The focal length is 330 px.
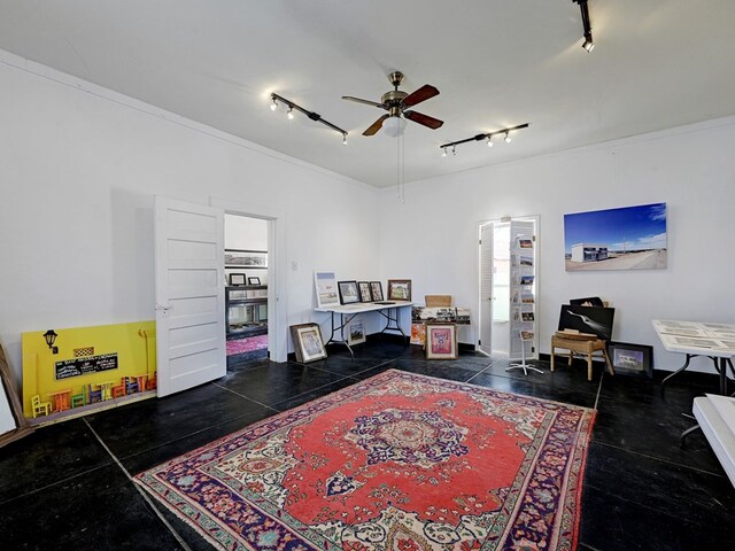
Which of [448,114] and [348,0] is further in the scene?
[448,114]

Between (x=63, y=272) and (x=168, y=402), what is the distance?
1.58 m

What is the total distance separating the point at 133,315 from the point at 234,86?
2570mm

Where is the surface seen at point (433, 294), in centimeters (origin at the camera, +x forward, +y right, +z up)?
(631, 125, -36)

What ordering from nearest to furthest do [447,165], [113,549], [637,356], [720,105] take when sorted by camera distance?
[113,549] < [720,105] < [637,356] < [447,165]

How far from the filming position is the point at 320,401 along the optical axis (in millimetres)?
3449

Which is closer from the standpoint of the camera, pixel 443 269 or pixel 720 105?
pixel 720 105

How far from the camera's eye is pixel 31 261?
292cm

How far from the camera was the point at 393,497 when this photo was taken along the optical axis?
198cm

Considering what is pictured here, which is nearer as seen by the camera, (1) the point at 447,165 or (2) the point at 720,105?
(2) the point at 720,105

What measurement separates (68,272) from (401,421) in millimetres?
3371

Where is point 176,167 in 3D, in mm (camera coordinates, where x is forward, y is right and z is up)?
(3867, -2218, 1259)

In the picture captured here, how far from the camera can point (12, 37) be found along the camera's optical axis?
260 cm

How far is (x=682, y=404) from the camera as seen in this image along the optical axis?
3.32 m

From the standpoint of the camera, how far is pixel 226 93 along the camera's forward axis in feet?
11.0

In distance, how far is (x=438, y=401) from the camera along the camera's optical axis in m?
3.45

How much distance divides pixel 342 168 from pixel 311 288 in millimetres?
2144

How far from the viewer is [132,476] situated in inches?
85.8

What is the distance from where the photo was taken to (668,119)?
3.94 m

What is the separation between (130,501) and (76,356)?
1.88m

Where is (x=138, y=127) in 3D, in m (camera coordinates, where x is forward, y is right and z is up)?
(3.55, -2.44, 1.57)

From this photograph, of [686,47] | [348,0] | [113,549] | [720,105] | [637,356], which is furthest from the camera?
[637,356]

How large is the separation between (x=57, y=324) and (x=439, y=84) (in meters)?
4.21
